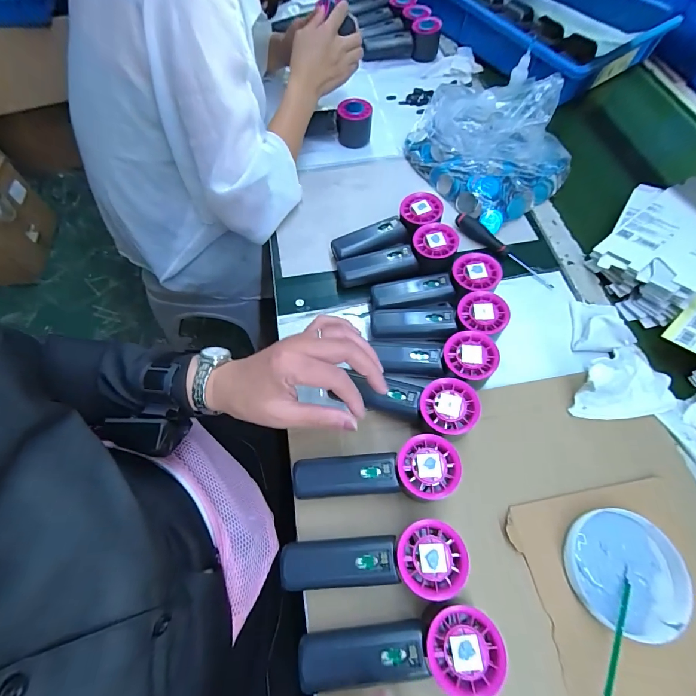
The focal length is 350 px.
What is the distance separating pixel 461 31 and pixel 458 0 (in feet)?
0.163

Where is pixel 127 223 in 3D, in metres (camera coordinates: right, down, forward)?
(-0.366, -0.206, 0.585)

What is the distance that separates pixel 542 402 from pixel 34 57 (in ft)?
5.888

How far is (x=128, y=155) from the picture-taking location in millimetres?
509

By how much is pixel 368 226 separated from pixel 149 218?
36.6 centimetres

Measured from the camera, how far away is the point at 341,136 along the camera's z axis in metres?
0.603

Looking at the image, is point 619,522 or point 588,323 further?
point 588,323

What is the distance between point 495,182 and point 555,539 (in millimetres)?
472

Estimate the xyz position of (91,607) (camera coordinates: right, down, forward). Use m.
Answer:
(-0.132, 0.133, 0.181)

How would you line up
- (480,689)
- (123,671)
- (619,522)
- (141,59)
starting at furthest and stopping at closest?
(141,59) → (619,522) → (480,689) → (123,671)

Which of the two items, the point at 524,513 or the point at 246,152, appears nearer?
the point at 524,513

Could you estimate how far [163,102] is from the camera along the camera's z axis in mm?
433

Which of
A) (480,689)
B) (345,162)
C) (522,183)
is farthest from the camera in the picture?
(345,162)

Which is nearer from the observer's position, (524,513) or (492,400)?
(524,513)

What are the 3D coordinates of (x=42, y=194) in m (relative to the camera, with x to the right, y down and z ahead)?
(-1.268, -0.637, 1.464)

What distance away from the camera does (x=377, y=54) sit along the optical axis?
0.732 metres

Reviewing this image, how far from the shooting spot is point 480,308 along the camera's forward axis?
405mm

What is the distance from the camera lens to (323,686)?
0.269m

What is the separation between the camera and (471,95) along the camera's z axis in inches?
23.97

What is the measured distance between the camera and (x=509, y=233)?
523mm

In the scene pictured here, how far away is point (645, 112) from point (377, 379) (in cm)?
95.6

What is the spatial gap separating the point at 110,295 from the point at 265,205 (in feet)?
3.716

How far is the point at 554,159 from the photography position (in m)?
0.550
